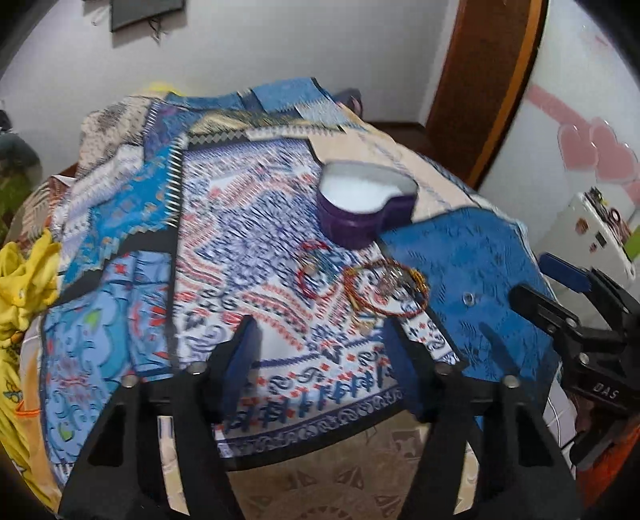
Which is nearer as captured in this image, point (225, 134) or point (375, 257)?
point (375, 257)

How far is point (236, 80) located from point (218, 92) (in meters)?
0.122

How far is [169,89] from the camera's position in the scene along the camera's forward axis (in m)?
0.904

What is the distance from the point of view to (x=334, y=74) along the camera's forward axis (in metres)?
1.283

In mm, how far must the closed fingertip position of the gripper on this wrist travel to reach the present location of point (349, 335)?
31

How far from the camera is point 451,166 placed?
1701mm

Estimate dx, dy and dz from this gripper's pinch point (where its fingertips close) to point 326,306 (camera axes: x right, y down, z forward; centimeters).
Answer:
(0.4, -0.1, 3.6)

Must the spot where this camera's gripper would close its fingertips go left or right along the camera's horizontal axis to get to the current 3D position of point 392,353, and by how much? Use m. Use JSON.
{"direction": "right", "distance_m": 0.032}

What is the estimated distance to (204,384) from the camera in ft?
0.221

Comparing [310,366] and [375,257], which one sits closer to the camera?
[310,366]

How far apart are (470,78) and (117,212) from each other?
2.141m

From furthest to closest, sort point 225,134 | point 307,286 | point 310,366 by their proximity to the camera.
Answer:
point 225,134, point 307,286, point 310,366

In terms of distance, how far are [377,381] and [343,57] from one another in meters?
1.737

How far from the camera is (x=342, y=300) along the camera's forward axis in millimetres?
172

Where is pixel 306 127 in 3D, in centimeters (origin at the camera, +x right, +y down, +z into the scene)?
(-2.2, -19.5, 33.3)

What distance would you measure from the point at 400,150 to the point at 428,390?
1.178ft

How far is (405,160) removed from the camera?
319 millimetres

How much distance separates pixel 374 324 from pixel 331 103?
2.256 feet

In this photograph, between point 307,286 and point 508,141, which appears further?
point 508,141

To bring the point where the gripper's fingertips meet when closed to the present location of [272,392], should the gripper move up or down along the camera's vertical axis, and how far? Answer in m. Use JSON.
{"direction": "down", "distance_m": 0.033}

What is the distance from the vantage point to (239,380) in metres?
0.083

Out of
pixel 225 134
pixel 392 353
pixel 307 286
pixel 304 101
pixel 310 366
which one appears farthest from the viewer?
pixel 304 101

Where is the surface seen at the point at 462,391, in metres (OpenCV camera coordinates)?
(0.045, 0.042, 0.060)

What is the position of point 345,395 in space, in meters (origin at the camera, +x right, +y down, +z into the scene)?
(0.014, 0.074, 0.118)

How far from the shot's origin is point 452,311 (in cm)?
16.7

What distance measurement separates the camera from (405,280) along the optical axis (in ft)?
0.605

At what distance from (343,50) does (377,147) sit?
4.633 feet
